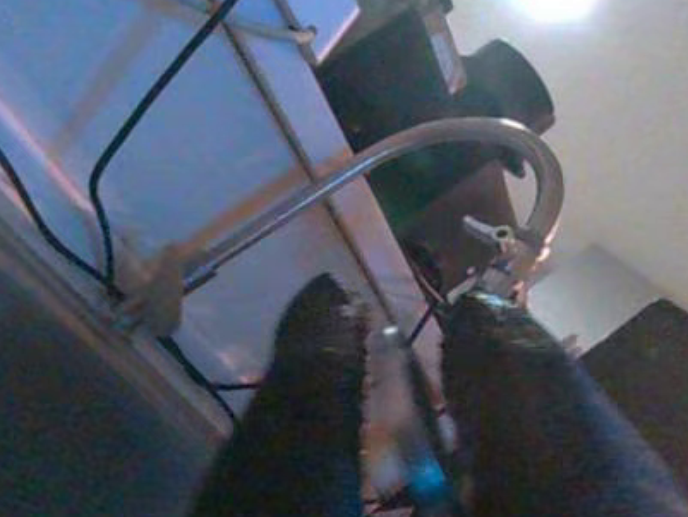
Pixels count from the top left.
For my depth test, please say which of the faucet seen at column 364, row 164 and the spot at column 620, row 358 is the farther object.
That's the spot at column 620, row 358.
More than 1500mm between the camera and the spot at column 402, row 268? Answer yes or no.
No
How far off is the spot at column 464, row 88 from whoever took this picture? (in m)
0.716m or so.
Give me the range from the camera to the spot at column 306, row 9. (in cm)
Somewhere near 47.5cm.
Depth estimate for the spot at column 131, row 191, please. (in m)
Looks like 0.531m.
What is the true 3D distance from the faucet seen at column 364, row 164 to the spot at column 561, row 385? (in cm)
About 47.2cm apart.
